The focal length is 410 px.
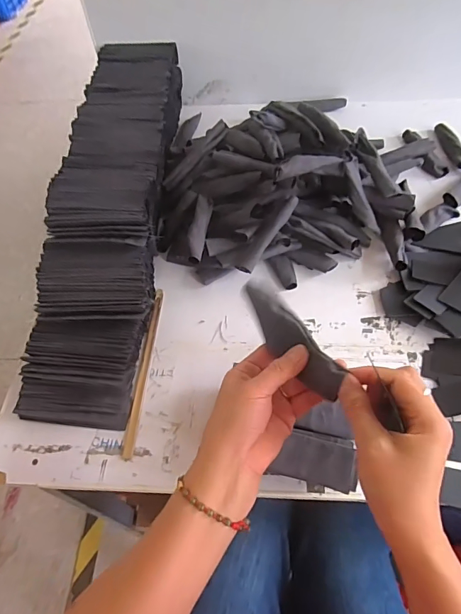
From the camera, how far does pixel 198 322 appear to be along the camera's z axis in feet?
2.161

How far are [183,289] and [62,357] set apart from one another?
218 mm

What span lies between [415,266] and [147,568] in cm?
57.0

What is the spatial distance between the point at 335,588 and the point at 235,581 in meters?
0.126

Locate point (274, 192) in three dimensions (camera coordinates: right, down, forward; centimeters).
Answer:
(7.2, -18.7, 67.7)

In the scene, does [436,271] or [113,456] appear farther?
[436,271]

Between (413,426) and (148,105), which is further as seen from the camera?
(148,105)

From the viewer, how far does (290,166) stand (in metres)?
0.618

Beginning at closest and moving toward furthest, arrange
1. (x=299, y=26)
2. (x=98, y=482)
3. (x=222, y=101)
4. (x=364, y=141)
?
(x=98, y=482) → (x=364, y=141) → (x=299, y=26) → (x=222, y=101)

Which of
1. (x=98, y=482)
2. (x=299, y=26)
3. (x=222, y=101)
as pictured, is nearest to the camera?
(x=98, y=482)

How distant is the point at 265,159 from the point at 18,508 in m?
1.231

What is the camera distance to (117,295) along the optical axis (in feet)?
1.933

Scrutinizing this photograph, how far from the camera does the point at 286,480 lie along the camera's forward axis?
525 mm

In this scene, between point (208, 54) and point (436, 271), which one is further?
point (208, 54)

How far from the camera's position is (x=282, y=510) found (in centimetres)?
60.2

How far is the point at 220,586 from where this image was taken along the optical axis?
0.505 m

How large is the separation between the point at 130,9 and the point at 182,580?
3.295 feet

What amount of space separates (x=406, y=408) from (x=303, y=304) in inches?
14.33

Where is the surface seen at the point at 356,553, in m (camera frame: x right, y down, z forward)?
(0.163, 0.318, 0.536)

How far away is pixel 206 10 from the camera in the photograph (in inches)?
34.23

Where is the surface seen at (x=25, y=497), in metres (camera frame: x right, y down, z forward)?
(-0.621, 0.576, 1.255)

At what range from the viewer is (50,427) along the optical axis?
1.867ft

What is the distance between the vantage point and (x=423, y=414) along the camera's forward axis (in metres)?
0.303
